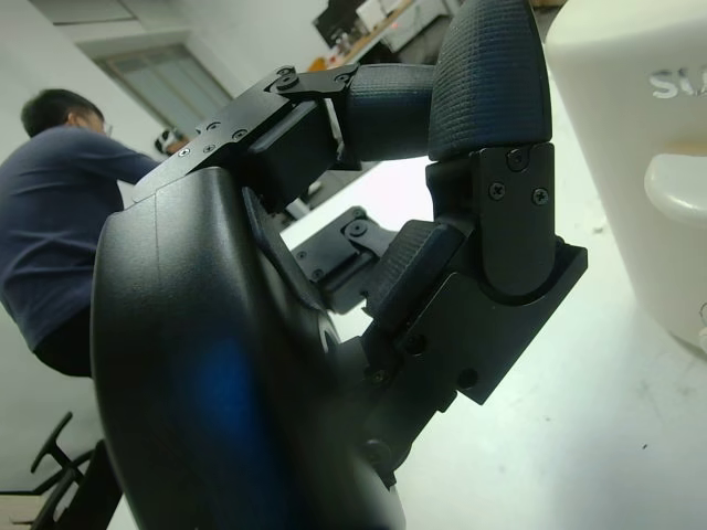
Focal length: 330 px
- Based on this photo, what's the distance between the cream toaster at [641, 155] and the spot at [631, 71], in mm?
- 32 mm
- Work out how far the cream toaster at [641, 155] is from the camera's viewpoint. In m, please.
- 0.116 m
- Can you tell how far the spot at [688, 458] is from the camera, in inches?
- 5.4 in
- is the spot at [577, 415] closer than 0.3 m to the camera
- yes
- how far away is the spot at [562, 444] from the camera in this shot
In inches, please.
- 6.9 in
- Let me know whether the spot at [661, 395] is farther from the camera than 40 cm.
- no
